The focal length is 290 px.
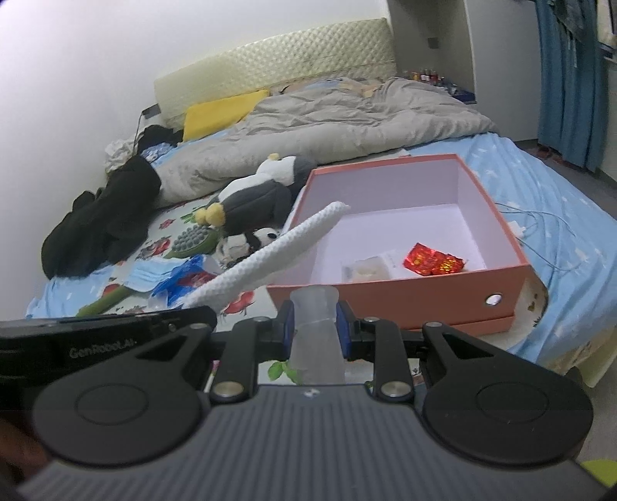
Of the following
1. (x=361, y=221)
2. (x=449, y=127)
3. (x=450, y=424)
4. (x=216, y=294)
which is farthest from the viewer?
(x=449, y=127)

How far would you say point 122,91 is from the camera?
1.745 metres

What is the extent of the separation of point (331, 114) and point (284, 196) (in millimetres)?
540

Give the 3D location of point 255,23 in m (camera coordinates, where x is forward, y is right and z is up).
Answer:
(1.624, -0.420, 1.588)

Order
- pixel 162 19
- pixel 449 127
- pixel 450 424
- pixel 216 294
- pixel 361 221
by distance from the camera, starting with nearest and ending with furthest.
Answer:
pixel 450 424
pixel 216 294
pixel 361 221
pixel 449 127
pixel 162 19

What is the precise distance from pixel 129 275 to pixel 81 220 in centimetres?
34.5

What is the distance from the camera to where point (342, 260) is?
514 millimetres

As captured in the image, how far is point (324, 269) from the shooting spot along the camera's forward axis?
50.4cm

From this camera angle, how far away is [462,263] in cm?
40.4

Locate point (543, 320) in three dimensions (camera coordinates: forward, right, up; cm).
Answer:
(29.6, 32.7, -11.3)

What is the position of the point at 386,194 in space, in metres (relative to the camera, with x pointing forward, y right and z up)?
(0.583, 0.156, 0.097)

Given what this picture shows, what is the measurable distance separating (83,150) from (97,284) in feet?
4.873

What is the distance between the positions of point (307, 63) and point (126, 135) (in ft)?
5.243

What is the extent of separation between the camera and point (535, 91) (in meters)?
1.489

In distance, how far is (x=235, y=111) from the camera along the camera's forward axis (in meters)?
1.730

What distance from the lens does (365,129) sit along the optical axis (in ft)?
2.739

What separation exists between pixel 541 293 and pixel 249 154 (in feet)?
2.716

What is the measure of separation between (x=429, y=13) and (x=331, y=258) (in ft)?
7.218

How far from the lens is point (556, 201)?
0.476 m

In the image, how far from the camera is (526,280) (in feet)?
1.018

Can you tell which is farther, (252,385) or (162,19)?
(162,19)

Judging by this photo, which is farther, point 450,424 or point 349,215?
point 349,215

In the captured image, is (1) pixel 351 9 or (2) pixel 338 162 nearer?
(2) pixel 338 162
